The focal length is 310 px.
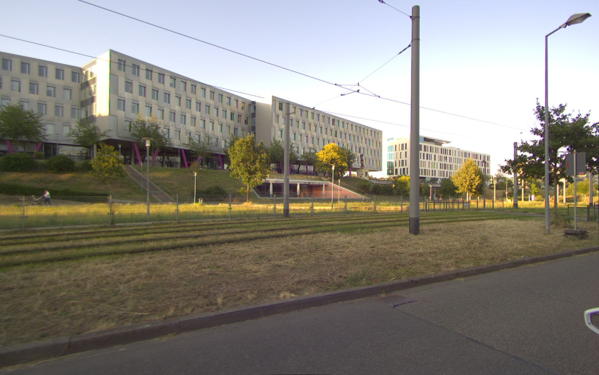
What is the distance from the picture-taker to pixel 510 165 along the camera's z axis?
573 inches

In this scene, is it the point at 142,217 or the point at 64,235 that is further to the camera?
the point at 142,217

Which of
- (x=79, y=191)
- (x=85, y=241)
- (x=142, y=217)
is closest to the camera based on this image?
(x=85, y=241)

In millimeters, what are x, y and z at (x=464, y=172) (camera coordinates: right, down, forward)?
(36222, -3809, 68598)

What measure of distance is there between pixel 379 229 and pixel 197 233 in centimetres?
613

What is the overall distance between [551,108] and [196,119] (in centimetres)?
7171

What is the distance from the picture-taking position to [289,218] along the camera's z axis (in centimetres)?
1477

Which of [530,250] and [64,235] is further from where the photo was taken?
[64,235]

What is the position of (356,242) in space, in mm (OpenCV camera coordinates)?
(1472, 1355, 8322)

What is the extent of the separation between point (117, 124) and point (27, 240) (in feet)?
196

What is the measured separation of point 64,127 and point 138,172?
2748 centimetres

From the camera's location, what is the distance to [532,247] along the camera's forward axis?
8.02 metres

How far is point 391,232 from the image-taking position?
10198 millimetres

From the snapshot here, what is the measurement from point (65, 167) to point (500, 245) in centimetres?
5625

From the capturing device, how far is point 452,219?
577 inches

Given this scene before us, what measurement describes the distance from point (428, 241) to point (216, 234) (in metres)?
6.23

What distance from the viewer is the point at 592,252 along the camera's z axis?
7.94 meters

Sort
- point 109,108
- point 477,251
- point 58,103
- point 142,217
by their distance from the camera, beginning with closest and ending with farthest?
1. point 477,251
2. point 142,217
3. point 109,108
4. point 58,103

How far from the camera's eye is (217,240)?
27.7ft

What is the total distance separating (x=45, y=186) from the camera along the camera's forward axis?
38744 millimetres

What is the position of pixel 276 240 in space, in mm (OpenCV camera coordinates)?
(-689, 1314, 8333)

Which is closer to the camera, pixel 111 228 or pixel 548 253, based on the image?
pixel 548 253

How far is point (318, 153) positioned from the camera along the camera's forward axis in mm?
75861
